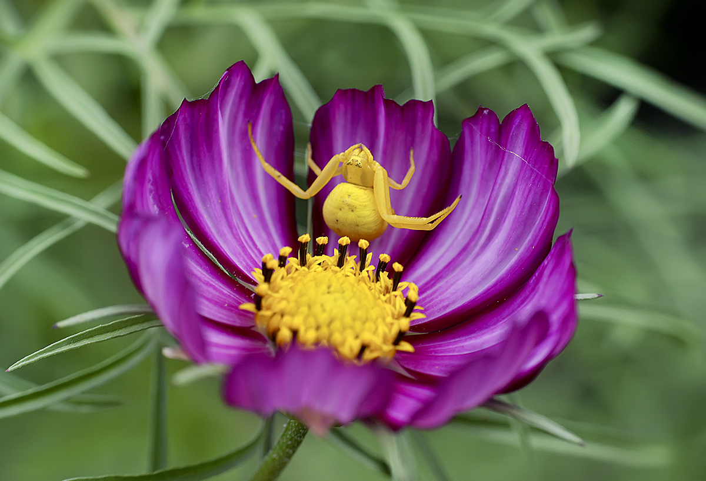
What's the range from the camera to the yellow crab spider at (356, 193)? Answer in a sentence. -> The camera sees the yellow crab spider at (356, 193) at a depth of 92 millimetres.
